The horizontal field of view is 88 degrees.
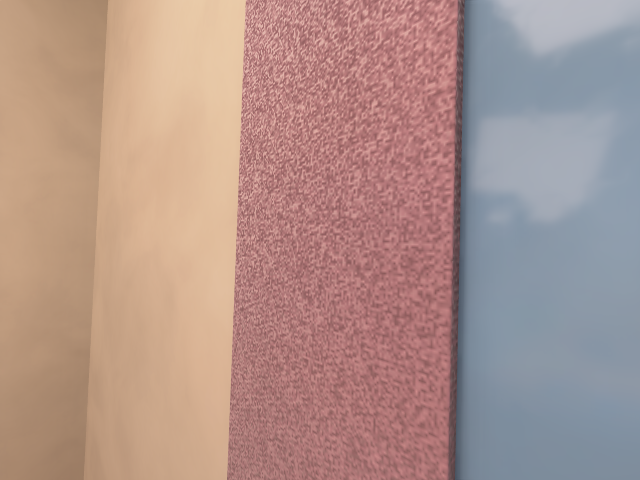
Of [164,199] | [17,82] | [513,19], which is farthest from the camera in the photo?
[17,82]

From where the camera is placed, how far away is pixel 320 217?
332mm

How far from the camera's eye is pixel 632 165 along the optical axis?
6.98 inches

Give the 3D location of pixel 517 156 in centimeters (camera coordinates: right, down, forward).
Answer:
(13.0, -5.5, 21.7)

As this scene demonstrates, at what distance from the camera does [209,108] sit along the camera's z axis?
570 millimetres

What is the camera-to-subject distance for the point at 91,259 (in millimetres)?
1417

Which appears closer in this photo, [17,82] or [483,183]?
[483,183]

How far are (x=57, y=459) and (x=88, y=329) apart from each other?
520 mm

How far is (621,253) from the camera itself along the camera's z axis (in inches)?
7.05

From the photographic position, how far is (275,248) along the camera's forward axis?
1.258 feet

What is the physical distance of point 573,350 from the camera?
0.19 metres

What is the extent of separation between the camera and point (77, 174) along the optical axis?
1.38 metres

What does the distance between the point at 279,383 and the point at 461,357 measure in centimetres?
21.0

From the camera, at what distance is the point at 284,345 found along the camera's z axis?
1.195 feet

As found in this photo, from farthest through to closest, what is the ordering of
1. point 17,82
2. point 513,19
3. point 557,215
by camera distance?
point 17,82
point 513,19
point 557,215

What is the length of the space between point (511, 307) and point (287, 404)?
25.2cm

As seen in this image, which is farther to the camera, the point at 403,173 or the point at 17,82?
the point at 17,82

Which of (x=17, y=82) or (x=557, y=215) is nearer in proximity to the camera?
(x=557, y=215)

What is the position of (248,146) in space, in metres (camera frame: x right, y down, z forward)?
(-0.095, -0.124, 0.436)

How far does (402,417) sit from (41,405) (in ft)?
5.42

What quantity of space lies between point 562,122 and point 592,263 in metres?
0.09

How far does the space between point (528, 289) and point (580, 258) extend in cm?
3.3

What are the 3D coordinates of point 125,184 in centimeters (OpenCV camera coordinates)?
(-55.6, -15.9, 94.1)
